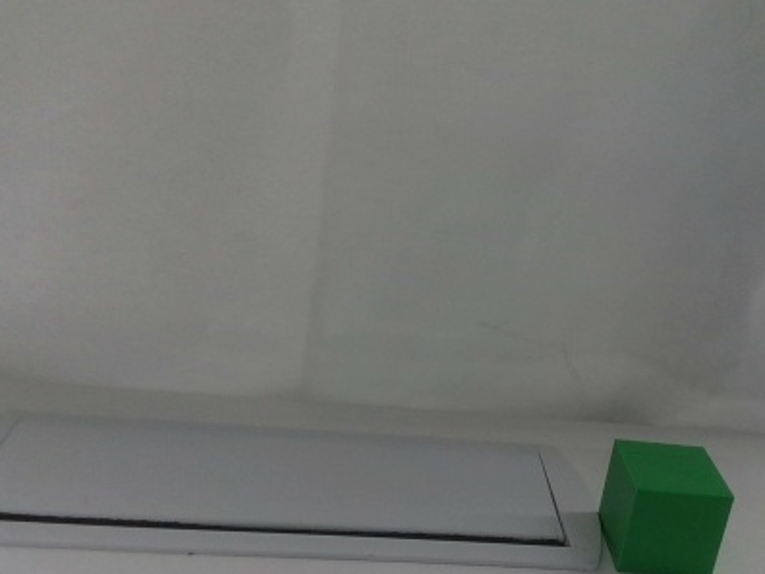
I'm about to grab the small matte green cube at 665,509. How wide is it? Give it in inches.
Best guess: 2.5 inches.
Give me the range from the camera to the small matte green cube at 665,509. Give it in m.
Estimated at 0.426 meters.
